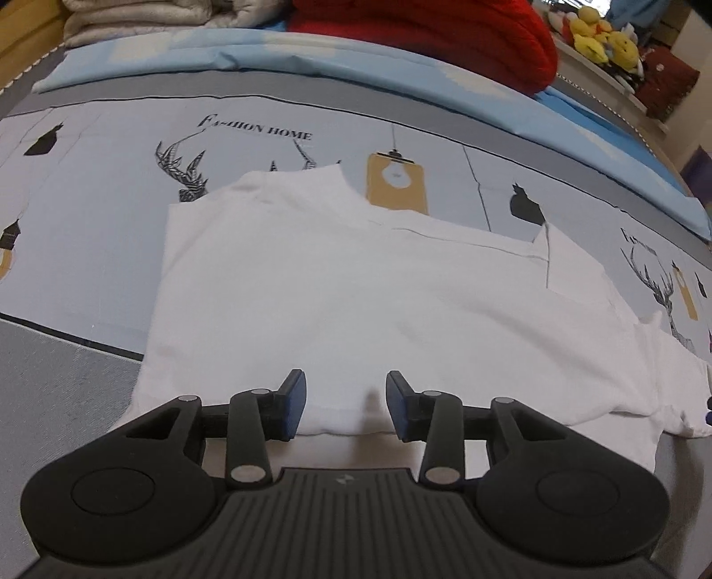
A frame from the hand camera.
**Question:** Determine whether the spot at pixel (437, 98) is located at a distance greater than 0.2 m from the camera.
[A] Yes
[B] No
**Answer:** [A]

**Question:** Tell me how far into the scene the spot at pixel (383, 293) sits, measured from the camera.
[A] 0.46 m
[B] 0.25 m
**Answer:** [B]

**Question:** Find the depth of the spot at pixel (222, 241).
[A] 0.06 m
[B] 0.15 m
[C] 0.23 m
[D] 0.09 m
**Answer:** [C]

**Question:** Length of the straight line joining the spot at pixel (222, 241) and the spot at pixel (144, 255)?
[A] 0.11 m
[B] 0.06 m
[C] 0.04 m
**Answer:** [B]

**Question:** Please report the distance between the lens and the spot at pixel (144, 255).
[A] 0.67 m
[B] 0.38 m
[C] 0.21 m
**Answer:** [C]

